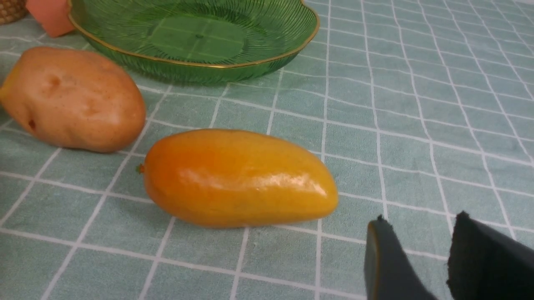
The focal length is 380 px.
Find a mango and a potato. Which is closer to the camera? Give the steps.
Mango: pixel (238, 177), depth: about 20.9 cm
Potato: pixel (73, 98), depth: about 23.9 cm
Compare the depths: 20.9 < 23.9
Closer to the camera: mango
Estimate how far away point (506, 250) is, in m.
0.094
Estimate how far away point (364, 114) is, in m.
0.354
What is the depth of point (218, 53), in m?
0.398
